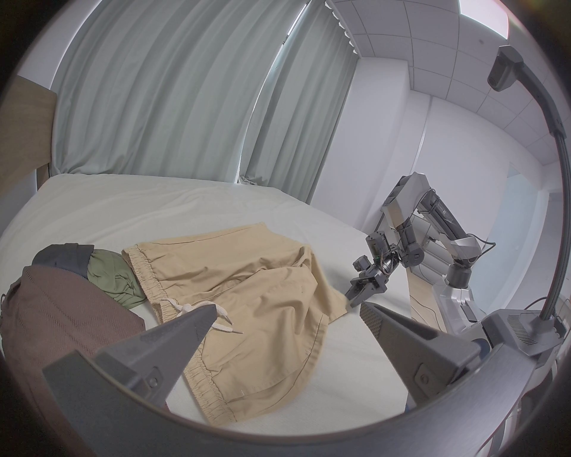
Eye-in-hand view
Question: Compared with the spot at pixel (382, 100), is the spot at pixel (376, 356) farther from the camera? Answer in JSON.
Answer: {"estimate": false}

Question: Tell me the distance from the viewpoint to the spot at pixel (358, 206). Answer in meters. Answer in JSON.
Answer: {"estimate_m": 2.1}

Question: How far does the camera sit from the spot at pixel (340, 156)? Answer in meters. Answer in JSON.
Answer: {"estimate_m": 2.1}

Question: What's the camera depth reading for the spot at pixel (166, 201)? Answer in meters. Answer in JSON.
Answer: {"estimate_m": 0.5}

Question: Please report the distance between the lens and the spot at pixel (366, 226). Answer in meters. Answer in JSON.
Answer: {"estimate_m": 2.4}

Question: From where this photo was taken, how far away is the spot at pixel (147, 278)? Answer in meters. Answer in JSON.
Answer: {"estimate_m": 0.2}

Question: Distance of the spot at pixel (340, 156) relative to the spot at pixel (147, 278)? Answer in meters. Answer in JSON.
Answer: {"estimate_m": 2.4}

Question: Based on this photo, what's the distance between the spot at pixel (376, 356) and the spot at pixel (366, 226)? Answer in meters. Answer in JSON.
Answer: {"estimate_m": 2.5}

